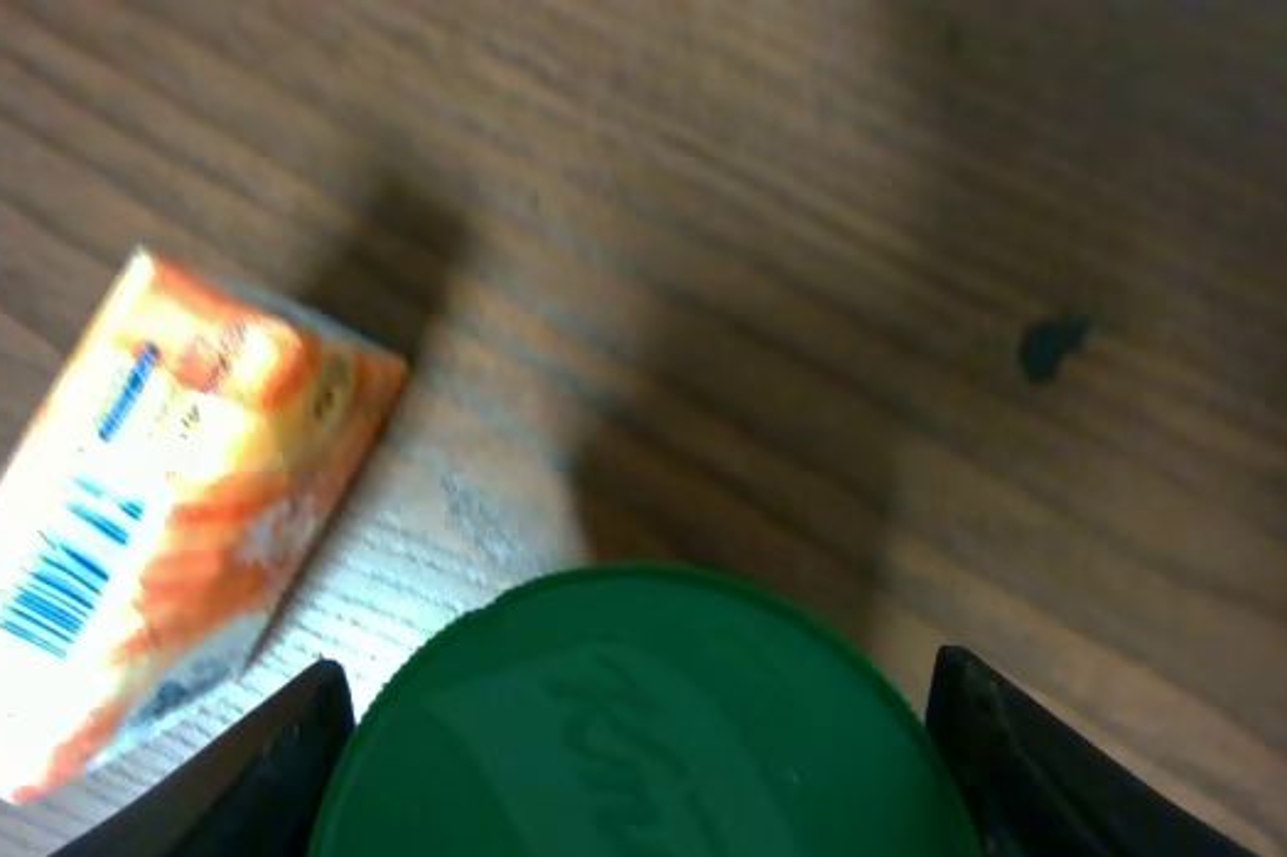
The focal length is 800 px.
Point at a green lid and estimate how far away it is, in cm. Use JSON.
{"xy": [632, 732], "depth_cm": 7.7}
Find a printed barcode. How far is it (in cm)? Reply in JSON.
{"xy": [42, 612], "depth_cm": 10.5}
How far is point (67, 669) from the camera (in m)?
0.11
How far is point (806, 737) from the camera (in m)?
0.08
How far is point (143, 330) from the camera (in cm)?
10.4
